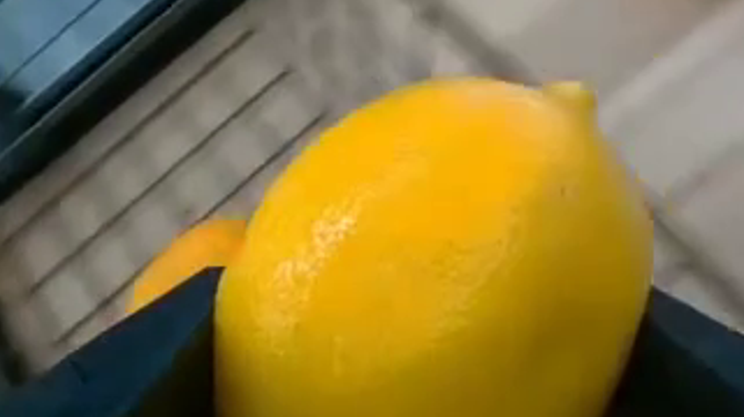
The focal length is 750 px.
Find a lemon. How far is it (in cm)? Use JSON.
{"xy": [434, 325], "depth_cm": 7.6}
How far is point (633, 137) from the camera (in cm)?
28.6
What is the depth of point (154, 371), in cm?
7.5
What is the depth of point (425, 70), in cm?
31.6
